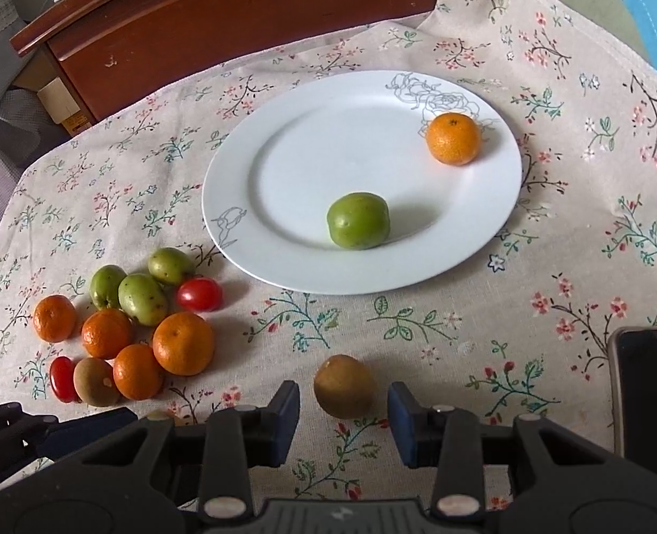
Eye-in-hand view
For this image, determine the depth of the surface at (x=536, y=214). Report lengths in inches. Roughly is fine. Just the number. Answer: 8
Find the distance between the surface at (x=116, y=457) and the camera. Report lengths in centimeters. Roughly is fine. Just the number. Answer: 7
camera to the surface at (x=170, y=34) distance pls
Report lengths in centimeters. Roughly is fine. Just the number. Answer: 33
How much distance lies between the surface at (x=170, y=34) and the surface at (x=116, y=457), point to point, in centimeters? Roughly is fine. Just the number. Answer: 40
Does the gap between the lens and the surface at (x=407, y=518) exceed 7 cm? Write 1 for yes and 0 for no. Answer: 0
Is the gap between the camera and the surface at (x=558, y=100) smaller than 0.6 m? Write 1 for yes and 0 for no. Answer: 1
